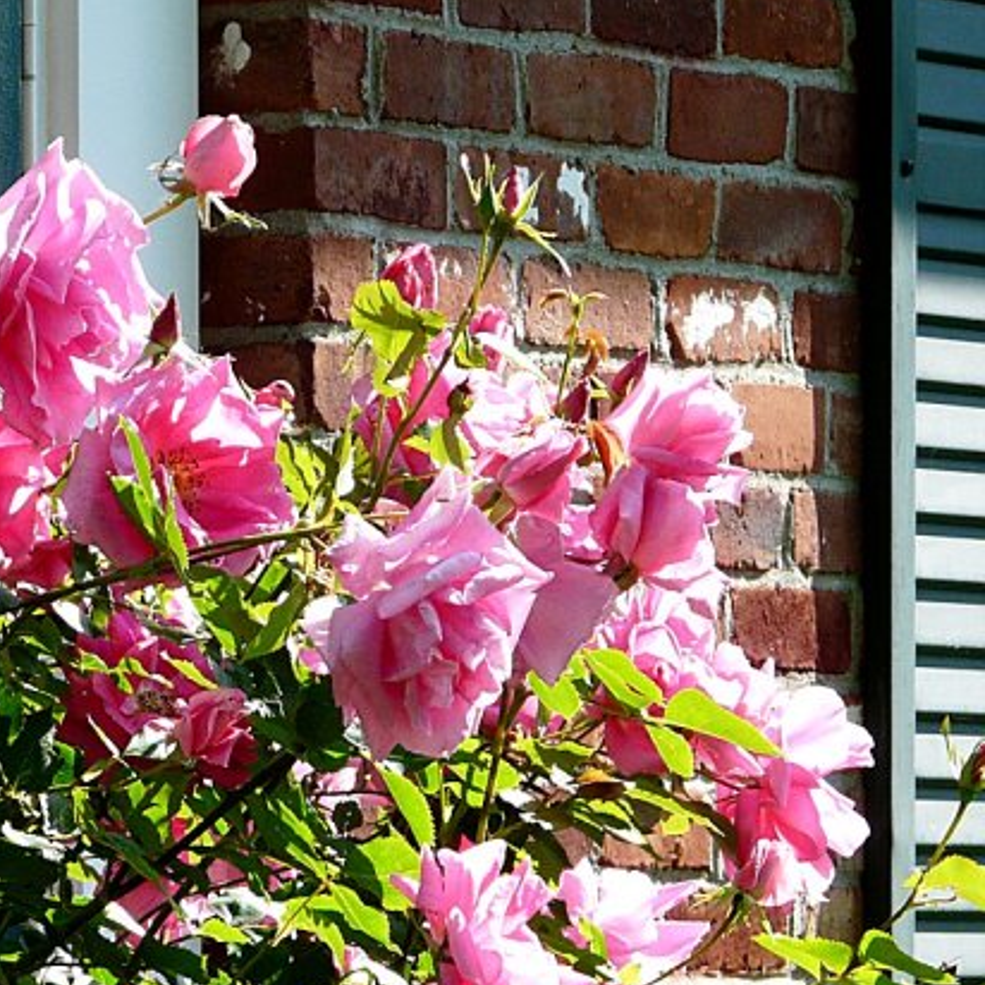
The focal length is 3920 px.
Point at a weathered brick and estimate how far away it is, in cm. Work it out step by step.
Position in the image: (280, 278)
Edges: (202, 283), (371, 271)
Span in pixels = sqrt((371 - 202)^2 + (283 - 271)^2) = 169 px
Physical span: about 11.2 cm
Depth = focal length * physical span / span in pixels = 3920 * 11.2 / 169 = 259.8 cm
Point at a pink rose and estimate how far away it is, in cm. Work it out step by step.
Position in the image: (56, 295)
Edges: (46, 443), (58, 142)
Span in pixels = sqrt((58 - 46)^2 + (443 - 142)^2) = 301 px
Physical span: about 13.6 cm
Depth = focal length * physical span / span in pixels = 3920 * 13.6 / 301 = 177.1 cm
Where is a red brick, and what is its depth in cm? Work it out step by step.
Position in the image: (283, 68)
Edges: (202, 68), (366, 65)
Span in pixels = sqrt((366 - 202)^2 + (68 - 65)^2) = 164 px
Physical span: about 10.9 cm
Depth = focal length * physical span / span in pixels = 3920 * 10.9 / 164 = 260.5 cm
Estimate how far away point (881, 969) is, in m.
1.93
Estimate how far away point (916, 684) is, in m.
2.81
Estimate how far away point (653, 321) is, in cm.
271.8
